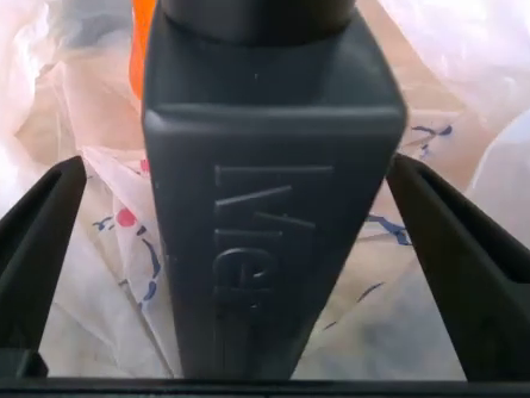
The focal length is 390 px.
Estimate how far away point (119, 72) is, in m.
0.220
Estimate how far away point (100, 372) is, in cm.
11.8
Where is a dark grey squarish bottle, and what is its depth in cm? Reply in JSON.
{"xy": [274, 107], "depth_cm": 4.6}
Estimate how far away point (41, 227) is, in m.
0.089
